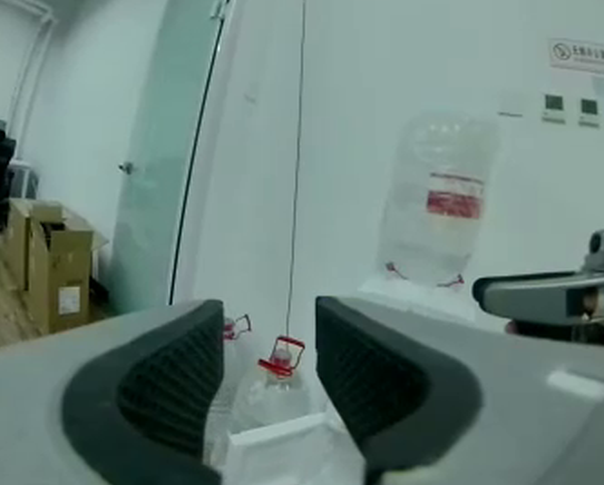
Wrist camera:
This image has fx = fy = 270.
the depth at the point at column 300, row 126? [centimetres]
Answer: Roughly 102.0 centimetres from the viewpoint.
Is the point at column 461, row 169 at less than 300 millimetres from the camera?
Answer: no
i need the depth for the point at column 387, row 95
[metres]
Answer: The camera is 0.880 metres from the point at column 387, row 95.
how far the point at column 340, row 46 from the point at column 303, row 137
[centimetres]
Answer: Just about 41.3 centimetres.
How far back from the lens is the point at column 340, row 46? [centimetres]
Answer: Looks like 91.6 centimetres.
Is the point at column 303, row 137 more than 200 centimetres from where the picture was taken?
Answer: no
